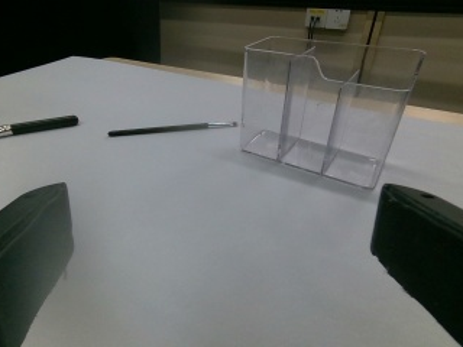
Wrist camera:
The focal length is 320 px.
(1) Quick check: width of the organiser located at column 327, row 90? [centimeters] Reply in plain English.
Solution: That'd be about 12.4cm.
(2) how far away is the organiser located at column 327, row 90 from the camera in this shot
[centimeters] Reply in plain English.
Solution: Somewhere near 23.9cm.
